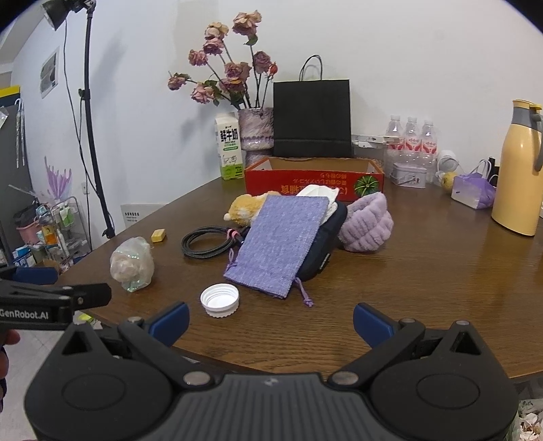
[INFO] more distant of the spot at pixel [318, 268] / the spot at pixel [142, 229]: the spot at pixel [142, 229]
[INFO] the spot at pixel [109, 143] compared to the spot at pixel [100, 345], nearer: the spot at pixel [100, 345]
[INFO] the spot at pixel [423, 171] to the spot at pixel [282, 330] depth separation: 42.3 cm
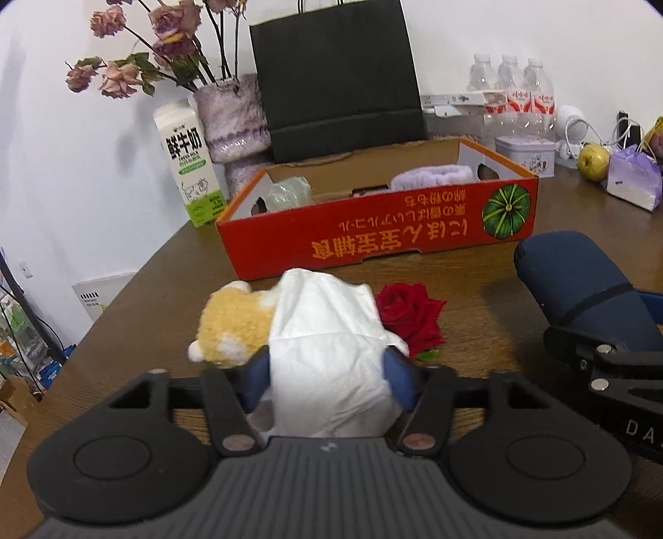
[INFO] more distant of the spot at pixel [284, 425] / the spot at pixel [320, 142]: the spot at pixel [320, 142]
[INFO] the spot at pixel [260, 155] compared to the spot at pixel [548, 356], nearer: the spot at pixel [548, 356]
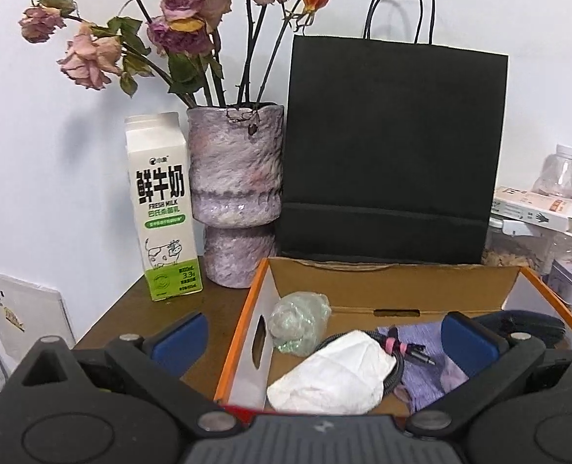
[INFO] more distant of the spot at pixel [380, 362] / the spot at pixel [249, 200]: the spot at pixel [249, 200]
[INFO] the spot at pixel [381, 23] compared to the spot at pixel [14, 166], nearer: the spot at pixel [381, 23]
